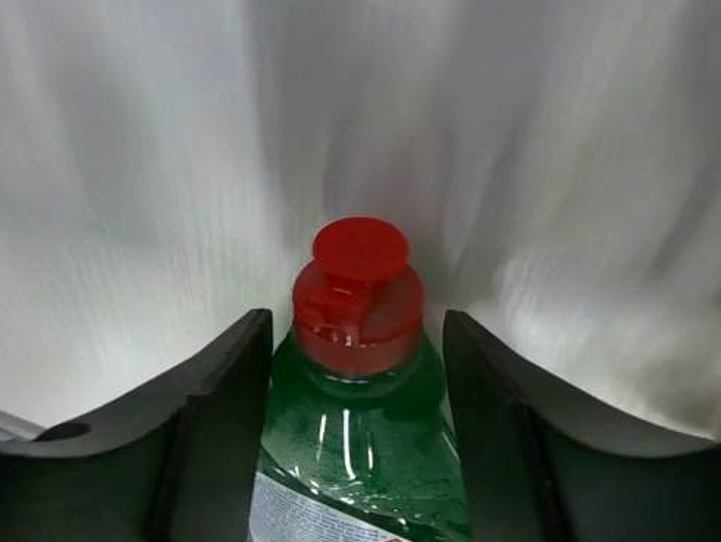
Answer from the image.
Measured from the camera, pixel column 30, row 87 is 15.4 cm away.
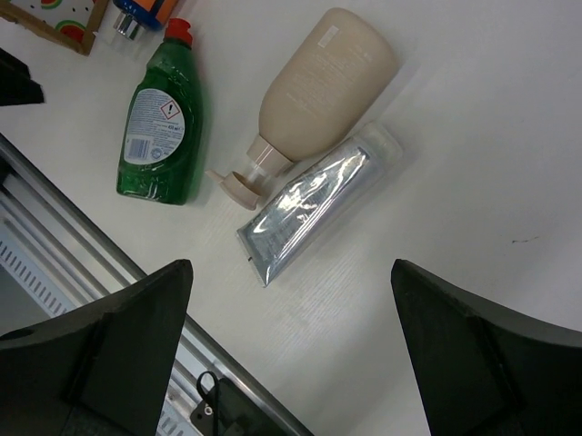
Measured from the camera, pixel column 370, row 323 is 37.4 cm away.
